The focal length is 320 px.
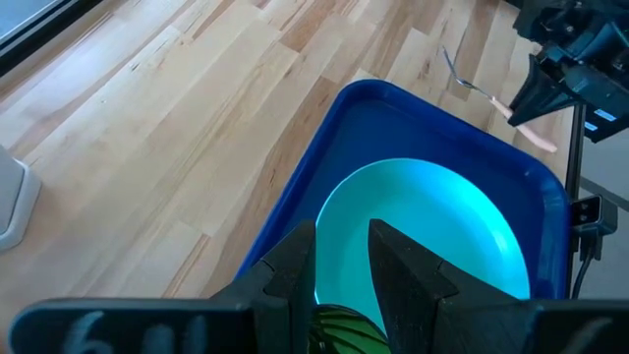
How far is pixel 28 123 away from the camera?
363 mm

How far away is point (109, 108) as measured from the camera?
38.9cm

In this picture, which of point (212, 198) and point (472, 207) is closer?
point (212, 198)

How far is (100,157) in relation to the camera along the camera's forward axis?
14.35 inches

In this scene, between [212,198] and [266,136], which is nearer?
[212,198]

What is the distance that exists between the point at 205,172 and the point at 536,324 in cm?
38.1

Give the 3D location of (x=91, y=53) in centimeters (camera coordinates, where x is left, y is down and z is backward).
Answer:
(29.5, -16.6, -41.3)

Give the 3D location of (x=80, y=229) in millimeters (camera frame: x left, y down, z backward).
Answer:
(249, 52, -331)

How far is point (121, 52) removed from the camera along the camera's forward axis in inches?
16.67

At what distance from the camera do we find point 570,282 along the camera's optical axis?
0.41 meters

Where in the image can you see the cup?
[343, 329]

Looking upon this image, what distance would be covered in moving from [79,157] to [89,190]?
4.3cm

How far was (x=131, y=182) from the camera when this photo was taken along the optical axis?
0.36m

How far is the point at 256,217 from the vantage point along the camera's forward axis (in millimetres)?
372

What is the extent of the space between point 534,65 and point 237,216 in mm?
394

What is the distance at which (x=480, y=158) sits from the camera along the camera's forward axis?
0.47m

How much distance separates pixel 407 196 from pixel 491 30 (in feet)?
1.37

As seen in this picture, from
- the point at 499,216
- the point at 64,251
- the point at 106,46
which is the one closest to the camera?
the point at 64,251
